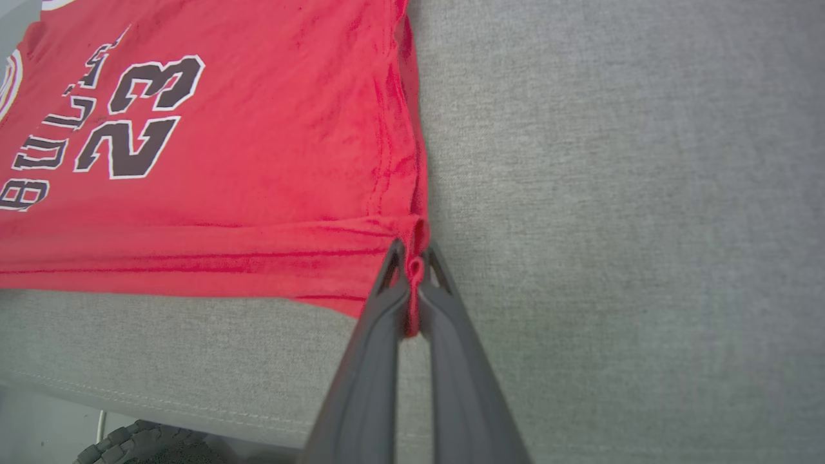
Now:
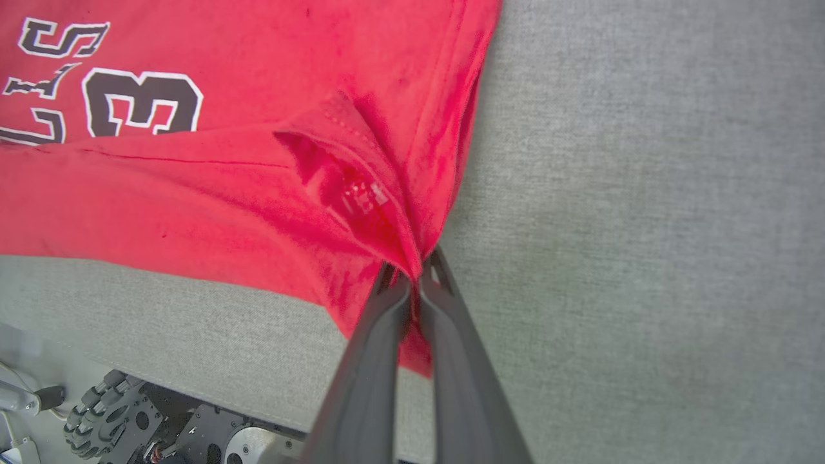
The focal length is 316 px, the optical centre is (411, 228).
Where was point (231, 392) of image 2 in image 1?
[206, 391]
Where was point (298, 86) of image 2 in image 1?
[274, 95]
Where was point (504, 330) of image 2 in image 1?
[461, 262]
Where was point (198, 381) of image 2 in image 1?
[173, 387]
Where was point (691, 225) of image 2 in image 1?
[600, 143]
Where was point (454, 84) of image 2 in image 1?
[391, 67]
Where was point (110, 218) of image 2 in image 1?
[106, 224]
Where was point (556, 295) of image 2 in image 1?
[500, 220]
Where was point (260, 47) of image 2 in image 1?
[245, 73]
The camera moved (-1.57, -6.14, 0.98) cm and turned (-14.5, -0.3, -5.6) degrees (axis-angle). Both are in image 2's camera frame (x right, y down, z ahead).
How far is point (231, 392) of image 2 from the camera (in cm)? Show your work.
In image 1: (206, 391)
Lens distortion: small
Corrected for the turn = (206, 391) rotated by (14.5, 0.3, 5.6) degrees = (215, 281)
Parallax in y = 281 - 392 = -111 px
Pixels from centre = 281 - 228 = 53 px
Depth = (focal length × move down - pixels from centre × move ahead) / parallax = (316 × (-6.14) - 53 × 0.98) / (-111) = (-1940.24 - 51.94) / (-111) = -1992.18 / (-111) = 17.9 cm
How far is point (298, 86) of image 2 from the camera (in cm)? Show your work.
In image 1: (274, 95)
Lens distortion: small
Corrected for the turn = (274, 95) rotated by (14.5, 0.3, 5.6) degrees = (274, -28)
Parallax in y = -28 - 86 = -114 px
Pixels from centre = -28 - 228 = -256 px
Depth = (focal length × move down - pixels from centre × move ahead) / parallax = (316 × (-6.14) - (-256) × 0.98) / (-114) = (-1940.24 - (-250.88)) / (-114) = -1689.36 / (-114) = 14.8 cm
